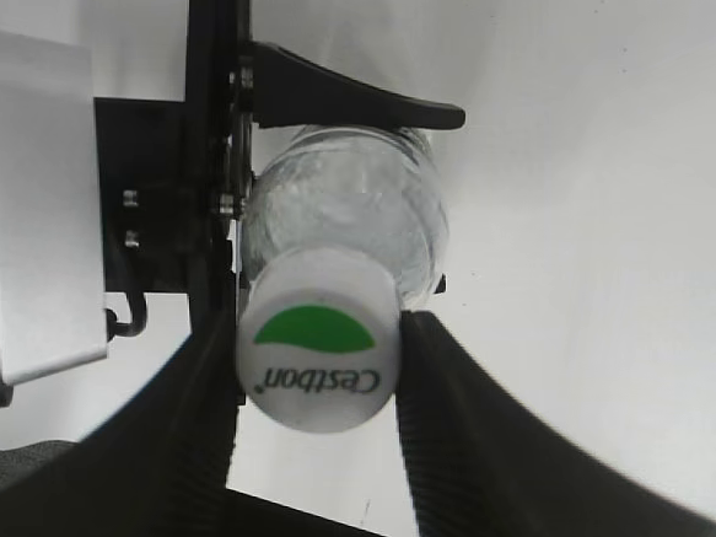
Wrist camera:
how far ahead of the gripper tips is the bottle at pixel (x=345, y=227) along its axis approximately 0.043 meters
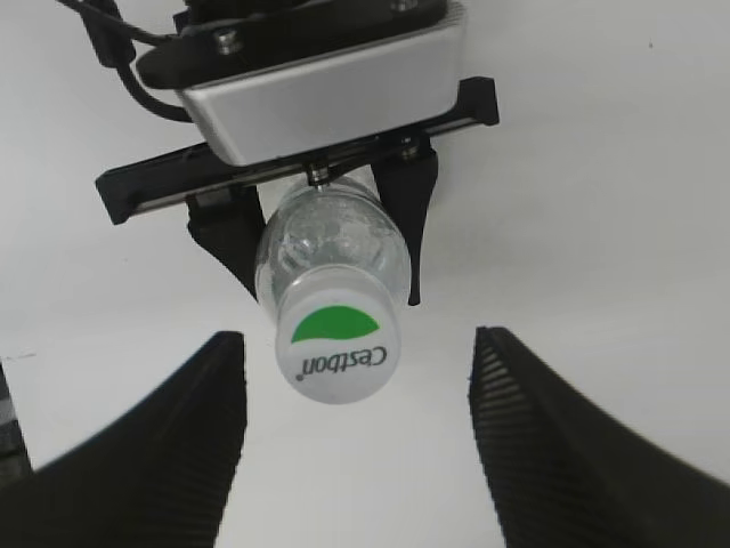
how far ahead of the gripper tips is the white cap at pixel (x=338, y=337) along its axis approximately 0.017 meters
